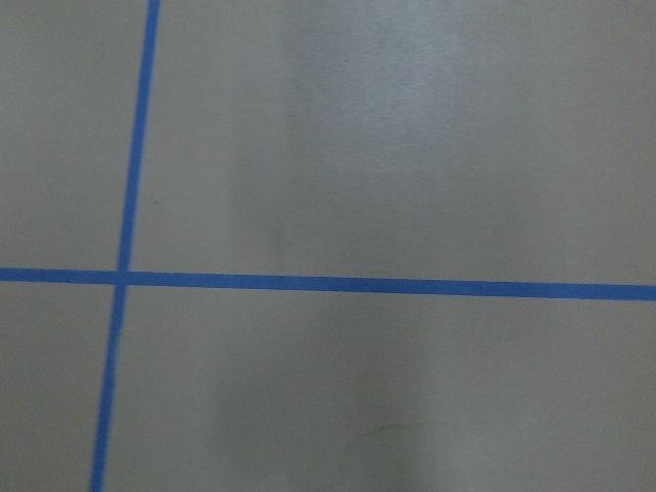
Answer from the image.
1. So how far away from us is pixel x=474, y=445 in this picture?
About 12.3 inches.
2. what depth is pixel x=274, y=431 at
About 12.7 inches.
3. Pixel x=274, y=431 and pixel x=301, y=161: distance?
About 7.4 inches.
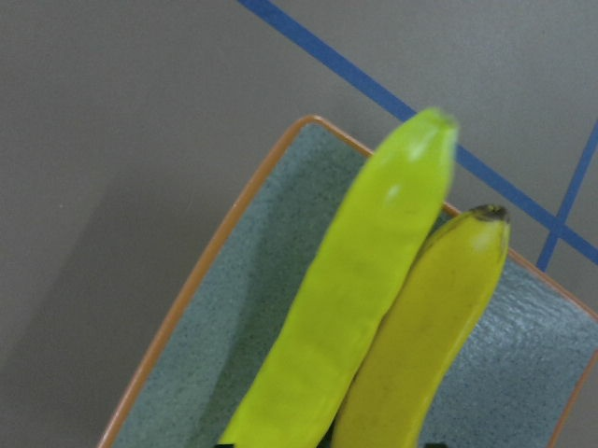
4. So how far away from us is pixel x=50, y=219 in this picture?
About 7.5 inches.
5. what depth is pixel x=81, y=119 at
About 7.6 inches.
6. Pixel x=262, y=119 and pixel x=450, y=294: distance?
About 4.9 inches.
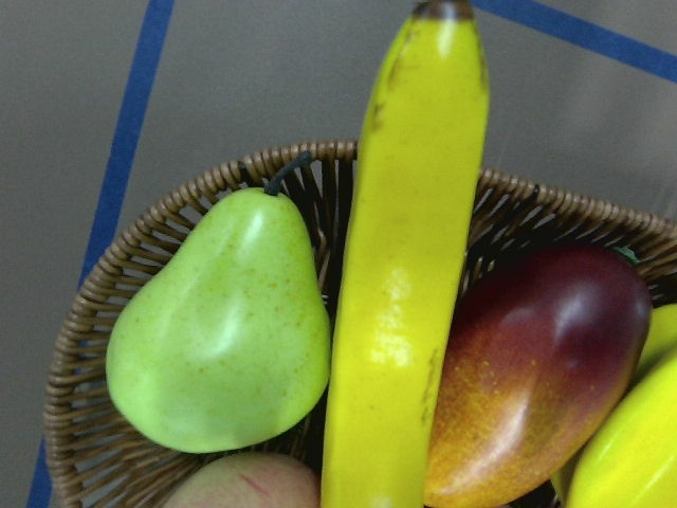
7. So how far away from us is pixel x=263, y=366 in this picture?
About 6.0 inches.
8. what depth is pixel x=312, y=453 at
About 9.0 inches.
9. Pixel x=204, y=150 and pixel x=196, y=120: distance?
About 0.5 inches.
